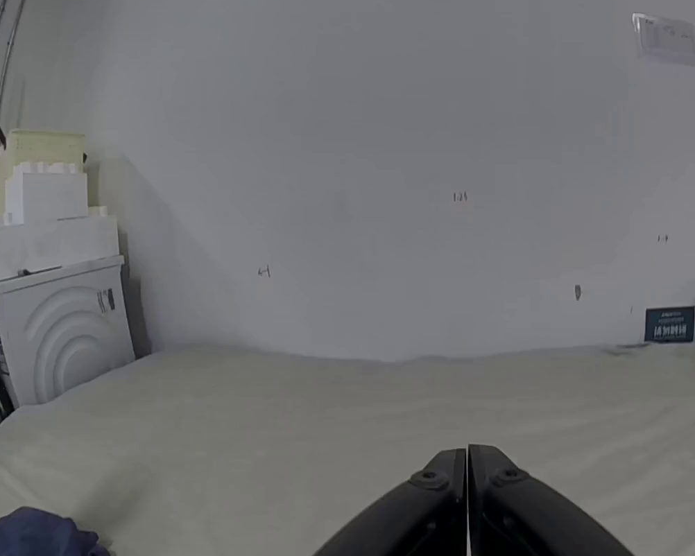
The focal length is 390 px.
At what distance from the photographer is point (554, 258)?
99.3 centimetres

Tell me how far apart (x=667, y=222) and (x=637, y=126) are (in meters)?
0.304

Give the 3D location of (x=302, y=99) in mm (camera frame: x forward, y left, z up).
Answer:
(1171, 168, 548)

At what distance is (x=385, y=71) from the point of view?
1.072 m

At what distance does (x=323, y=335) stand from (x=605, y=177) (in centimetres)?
97.9

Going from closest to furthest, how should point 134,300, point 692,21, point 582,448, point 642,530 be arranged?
point 642,530 → point 582,448 → point 692,21 → point 134,300

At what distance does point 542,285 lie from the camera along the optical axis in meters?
1.015

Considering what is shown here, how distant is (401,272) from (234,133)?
73.2 centimetres

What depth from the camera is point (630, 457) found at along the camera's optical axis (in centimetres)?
46.1

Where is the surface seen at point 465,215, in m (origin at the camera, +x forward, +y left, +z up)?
(1.060, -0.326, 0.178)

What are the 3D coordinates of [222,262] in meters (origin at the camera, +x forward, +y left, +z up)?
(1.356, 0.436, 0.052)

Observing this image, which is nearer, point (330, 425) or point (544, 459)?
point (544, 459)

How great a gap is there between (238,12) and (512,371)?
147.3 cm

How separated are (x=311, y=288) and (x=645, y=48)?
4.188 feet

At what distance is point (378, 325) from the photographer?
1195mm

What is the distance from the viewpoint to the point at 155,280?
4.870 ft

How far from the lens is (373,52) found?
107.5 centimetres

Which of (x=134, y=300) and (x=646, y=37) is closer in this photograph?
(x=646, y=37)

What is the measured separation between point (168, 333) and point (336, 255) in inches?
31.44

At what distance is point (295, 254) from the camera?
4.110 feet

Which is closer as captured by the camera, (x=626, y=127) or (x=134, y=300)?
(x=626, y=127)

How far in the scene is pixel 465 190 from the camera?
105.0cm

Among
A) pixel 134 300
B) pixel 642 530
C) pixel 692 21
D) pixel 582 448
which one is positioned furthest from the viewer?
pixel 134 300
